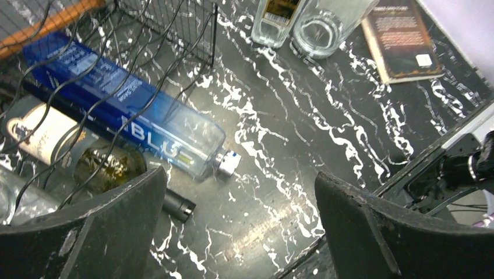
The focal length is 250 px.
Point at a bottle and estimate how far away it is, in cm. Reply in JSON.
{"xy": [278, 11], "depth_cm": 38.2}
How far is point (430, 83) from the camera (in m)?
0.515
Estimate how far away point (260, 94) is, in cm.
44.3
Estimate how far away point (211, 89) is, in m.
0.429
